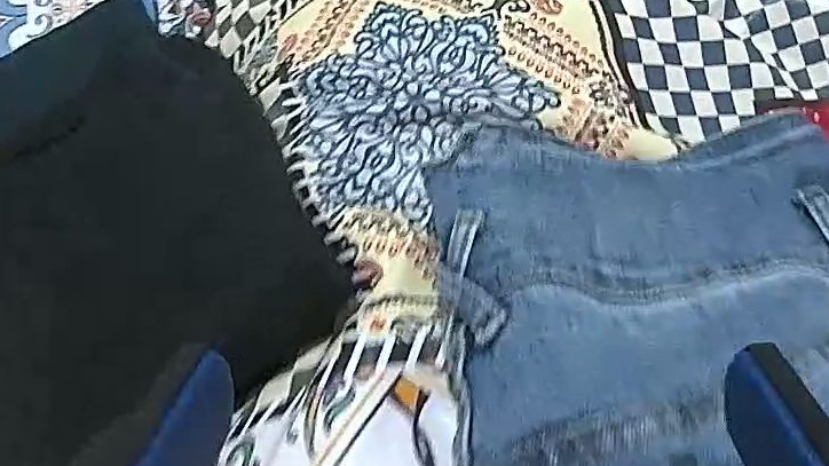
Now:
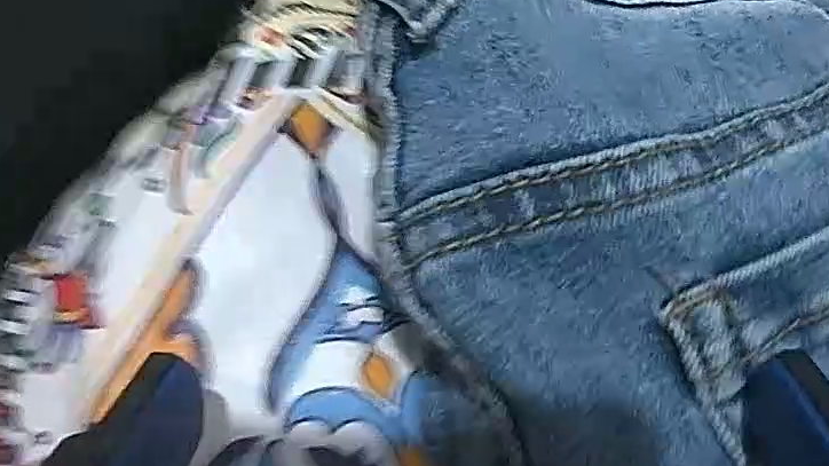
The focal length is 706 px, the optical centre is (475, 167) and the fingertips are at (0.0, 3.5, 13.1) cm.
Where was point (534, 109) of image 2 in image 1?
[563, 393]
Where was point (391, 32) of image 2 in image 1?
[462, 336]
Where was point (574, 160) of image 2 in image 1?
[587, 427]
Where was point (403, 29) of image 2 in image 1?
[470, 336]
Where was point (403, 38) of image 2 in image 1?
[470, 343]
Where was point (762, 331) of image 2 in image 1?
out of view
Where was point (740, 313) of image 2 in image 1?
out of view
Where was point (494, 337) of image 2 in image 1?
out of view
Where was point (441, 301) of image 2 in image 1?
out of view
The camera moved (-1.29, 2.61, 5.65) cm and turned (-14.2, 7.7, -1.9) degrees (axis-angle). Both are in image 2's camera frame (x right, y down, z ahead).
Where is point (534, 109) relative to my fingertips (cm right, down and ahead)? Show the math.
In image 1: (563, 393)
Lens distortion: too large to triangulate
Depth ≈ 13.5 cm
Right of the camera = (x - centre x) · depth / focal length = (534 - 475) · 13.5 / 706 = 1.1 cm
Down from the camera = (y - centre y) · depth / focal length = (109 - 167) · 13.5 / 706 = -1.1 cm
Offset = (right, down, depth) - fingertips = (1.1, -1.1, 13.5) - (0.0, 3.5, 13.1) = (1.1, -4.6, 0.4) cm
If I closed now, would that point be between the fingertips? no
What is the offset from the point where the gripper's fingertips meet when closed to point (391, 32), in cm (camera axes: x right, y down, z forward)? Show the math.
In image 1: (462, 336)
Lens distortion: small
Without the rotation = (462, 336) rotated by (14.2, -7.7, 1.9) degrees = (365, 157)
Shift in y = 157 - 32 = 125 px
Pixels from centre = 157 - 167 = -10 px
Depth = (focal length · move down - pixels from centre · move ahead) / shift = (706 · 2.61 - (-10) · 5.65) / 125 = (1842.66 - (-56.5)) / 125 = 1899.16 / 125 = 15.2 cm
Right of the camera = (x - centre x) · depth / focal length = (391 - 475) · 15.2 / 706 = -1.8 cm
Down from the camera = (y - centre y) · depth / focal length = (32 - 167) · 15.2 / 706 = -2.9 cm
Offset = (right, down, depth) - fingertips = (-1.8, -2.9, 15.2) - (0.0, 3.5, 13.1) = (-1.8, -6.4, 2.1) cm
If I closed now, would that point be between the fingertips? no
